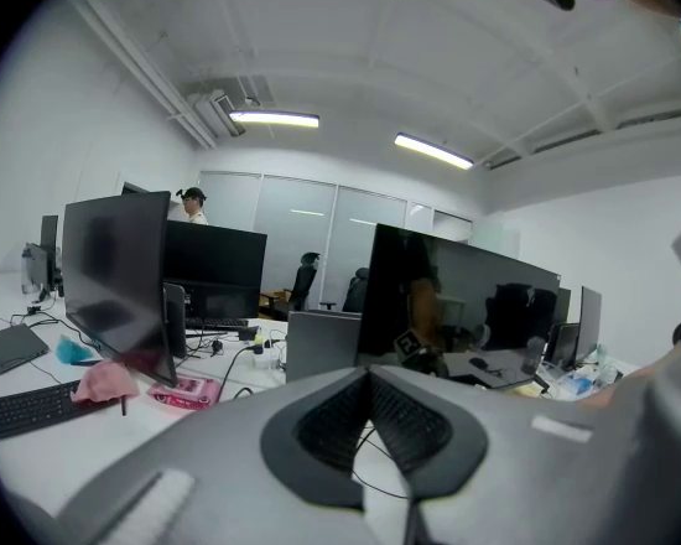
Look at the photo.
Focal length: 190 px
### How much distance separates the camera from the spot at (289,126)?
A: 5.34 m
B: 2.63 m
B

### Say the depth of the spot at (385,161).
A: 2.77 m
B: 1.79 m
A

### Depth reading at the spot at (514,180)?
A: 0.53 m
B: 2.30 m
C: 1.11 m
B

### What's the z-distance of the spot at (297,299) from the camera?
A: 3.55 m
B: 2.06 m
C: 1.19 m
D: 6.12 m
B

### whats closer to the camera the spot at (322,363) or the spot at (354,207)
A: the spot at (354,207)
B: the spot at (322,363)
B

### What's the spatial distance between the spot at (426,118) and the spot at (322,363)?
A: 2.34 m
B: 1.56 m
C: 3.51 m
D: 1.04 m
C

